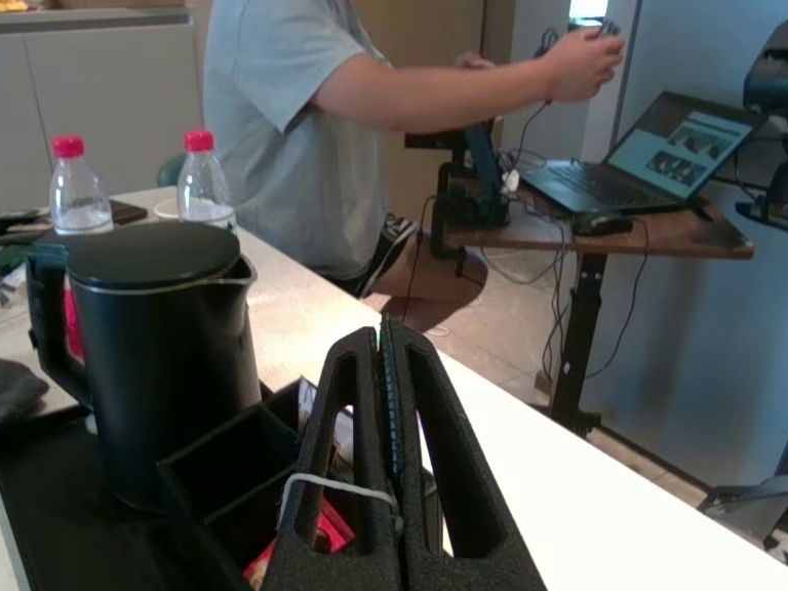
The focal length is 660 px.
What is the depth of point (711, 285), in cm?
151.4
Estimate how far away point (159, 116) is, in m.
2.15
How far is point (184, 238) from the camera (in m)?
0.47
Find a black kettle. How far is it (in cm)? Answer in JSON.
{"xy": [161, 275], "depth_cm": 41.9}
